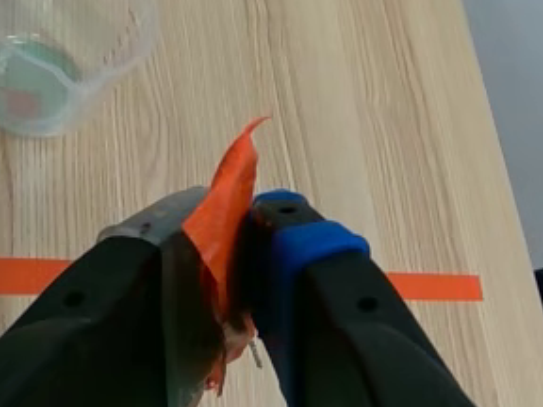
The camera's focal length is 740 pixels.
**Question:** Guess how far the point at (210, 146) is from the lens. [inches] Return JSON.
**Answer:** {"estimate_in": 19.1}

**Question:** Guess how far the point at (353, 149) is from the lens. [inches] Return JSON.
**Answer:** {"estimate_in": 21.5}

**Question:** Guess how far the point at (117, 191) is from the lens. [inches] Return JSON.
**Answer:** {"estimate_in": 17.4}

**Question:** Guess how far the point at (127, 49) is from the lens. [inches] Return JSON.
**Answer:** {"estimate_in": 16.2}

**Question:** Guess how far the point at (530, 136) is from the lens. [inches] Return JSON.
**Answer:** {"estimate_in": 44.9}

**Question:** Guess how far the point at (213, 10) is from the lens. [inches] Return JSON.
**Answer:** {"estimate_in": 20.9}

